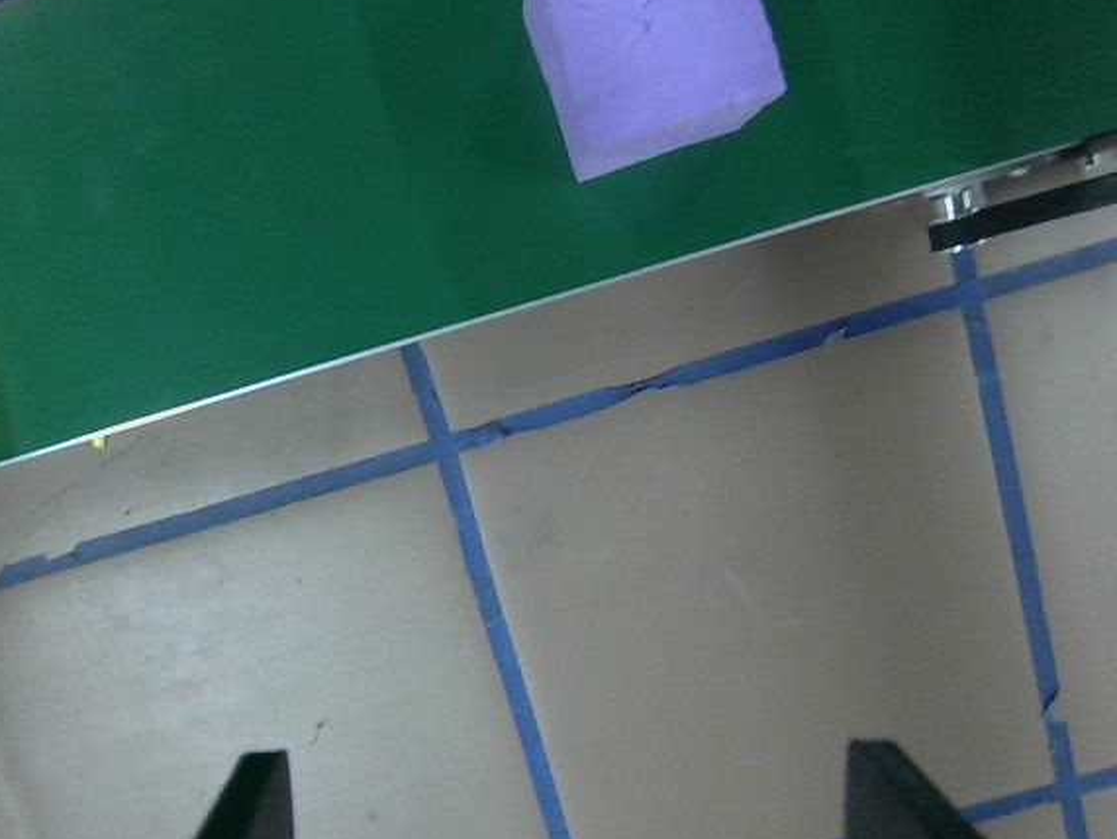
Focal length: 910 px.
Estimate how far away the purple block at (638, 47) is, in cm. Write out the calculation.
Actual span ≈ 7.2 cm
Opposite edges: (545, 78), (762, 6)
Apparent span = √((762 - 545)² + (78 - 6)²) = 229 px
Distance from the camera = focal length · actual span / apparent span = 910 · 7.2 / 229 = 28.6 cm
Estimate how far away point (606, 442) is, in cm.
41.2
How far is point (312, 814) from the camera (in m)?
0.443
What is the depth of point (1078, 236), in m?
0.396
